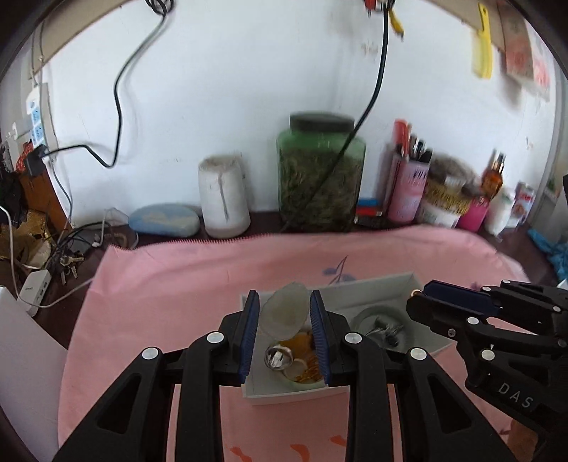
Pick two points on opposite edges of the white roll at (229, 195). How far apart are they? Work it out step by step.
Physical size: about 7.0 cm
Opposite edges: (200, 199), (247, 194)
Size in the image = sqrt((247 - 200)^2 + (199 - 194)^2) = 47 px
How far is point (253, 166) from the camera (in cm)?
33.4
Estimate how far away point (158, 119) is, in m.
0.261
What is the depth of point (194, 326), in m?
0.213
